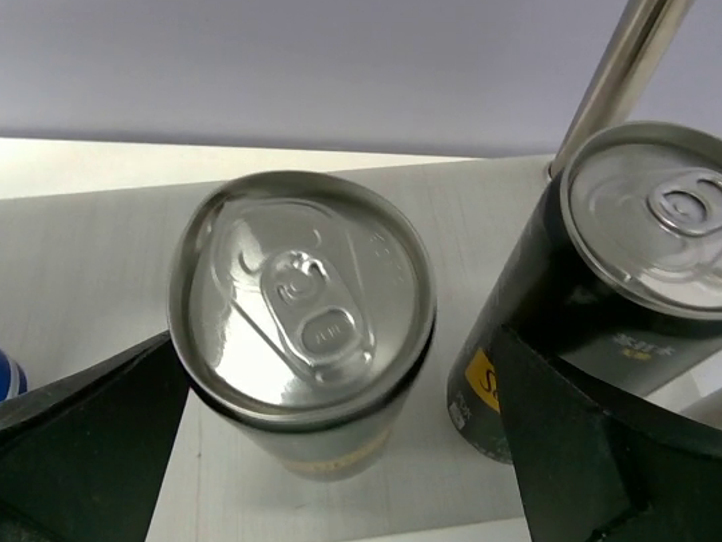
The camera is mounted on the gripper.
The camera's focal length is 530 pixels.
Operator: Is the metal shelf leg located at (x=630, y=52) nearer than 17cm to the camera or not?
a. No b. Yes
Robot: a. No
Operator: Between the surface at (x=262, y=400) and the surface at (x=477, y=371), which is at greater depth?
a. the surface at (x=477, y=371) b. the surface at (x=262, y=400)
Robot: a. the surface at (x=477, y=371)
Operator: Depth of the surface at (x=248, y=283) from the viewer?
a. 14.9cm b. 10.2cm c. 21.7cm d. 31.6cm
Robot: b. 10.2cm
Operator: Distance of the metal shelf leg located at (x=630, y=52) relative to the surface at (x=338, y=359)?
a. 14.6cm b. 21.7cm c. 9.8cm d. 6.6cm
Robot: b. 21.7cm
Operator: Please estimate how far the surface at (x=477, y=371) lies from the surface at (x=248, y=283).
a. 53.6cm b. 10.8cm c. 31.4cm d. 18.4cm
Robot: b. 10.8cm
